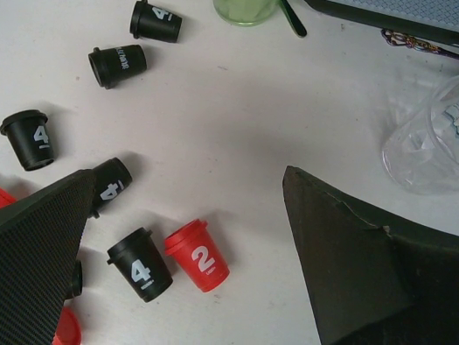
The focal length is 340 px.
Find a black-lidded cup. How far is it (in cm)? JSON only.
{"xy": [135, 255], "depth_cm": 22.5}
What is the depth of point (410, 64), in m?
0.31
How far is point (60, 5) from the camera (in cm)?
34.0
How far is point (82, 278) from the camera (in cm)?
25.0
